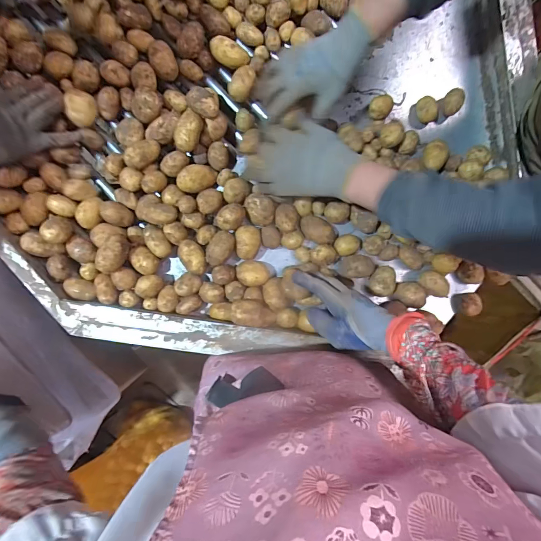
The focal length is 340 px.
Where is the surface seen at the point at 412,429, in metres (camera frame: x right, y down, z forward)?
(0.106, 0.118, 0.250)

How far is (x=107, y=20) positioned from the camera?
0.533 metres

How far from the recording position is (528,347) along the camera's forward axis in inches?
42.34

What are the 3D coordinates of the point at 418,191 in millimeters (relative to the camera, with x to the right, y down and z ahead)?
(164, -88, 373)

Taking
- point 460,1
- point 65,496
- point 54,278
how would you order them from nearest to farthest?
point 65,496 → point 54,278 → point 460,1

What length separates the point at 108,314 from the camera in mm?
505

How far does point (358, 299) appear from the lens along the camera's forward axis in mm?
453

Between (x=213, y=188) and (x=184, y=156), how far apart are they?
67 millimetres

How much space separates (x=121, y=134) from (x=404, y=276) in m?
0.532

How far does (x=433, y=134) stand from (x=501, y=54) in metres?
0.151

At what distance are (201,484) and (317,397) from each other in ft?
0.460

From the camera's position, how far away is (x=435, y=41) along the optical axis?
58.7 centimetres

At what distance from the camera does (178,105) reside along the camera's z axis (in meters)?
0.547

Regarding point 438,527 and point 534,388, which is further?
point 534,388

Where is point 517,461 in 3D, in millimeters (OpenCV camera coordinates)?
(198, 153, 269)

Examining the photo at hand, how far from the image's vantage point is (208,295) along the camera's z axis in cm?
52.7

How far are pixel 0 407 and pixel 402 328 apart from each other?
464 mm

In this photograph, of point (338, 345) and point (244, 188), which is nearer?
point (338, 345)

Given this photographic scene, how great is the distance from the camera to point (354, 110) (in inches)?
22.98

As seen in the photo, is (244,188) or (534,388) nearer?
(244,188)

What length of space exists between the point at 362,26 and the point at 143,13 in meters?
0.364

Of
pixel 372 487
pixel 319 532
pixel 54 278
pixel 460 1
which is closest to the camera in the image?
pixel 319 532

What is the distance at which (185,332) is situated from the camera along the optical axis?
50.7 cm
